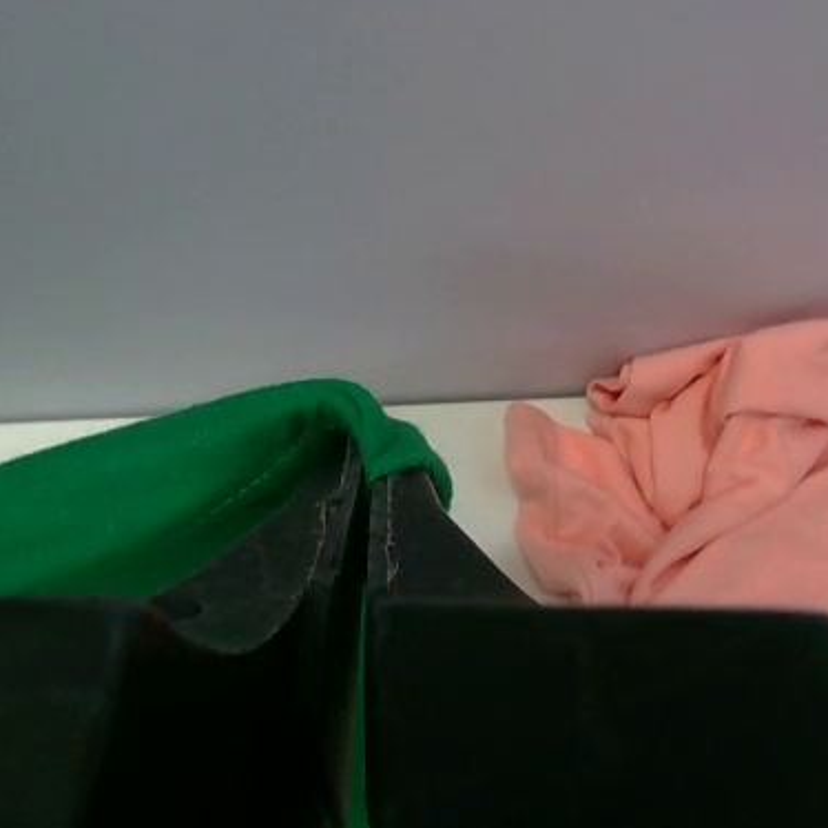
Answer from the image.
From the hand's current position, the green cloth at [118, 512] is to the left.
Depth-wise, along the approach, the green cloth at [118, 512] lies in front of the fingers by 0.6 inches.
